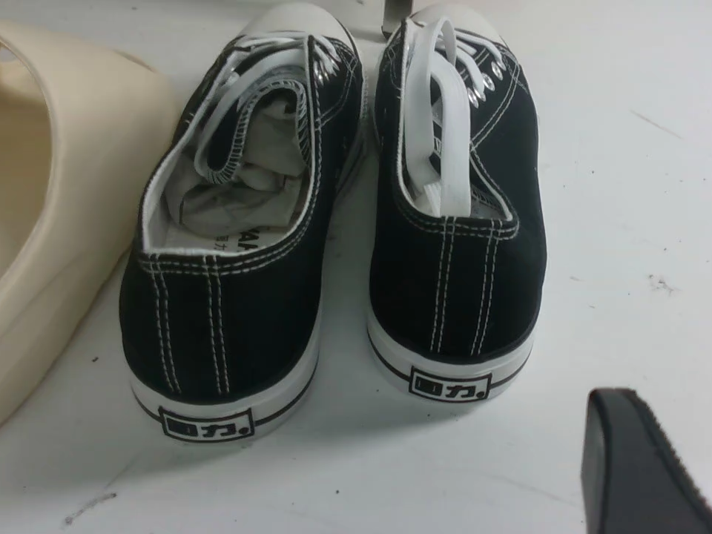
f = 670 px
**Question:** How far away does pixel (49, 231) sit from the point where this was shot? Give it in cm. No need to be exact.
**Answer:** 25 centimetres

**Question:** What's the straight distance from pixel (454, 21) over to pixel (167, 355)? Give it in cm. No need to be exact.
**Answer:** 23 centimetres

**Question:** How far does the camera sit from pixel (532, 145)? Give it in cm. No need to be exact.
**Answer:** 30 centimetres

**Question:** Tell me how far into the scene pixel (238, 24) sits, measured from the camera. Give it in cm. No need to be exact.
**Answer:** 45 centimetres

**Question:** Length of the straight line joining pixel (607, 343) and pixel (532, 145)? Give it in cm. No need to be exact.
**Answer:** 9 centimetres

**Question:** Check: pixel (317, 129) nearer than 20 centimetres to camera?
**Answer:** no

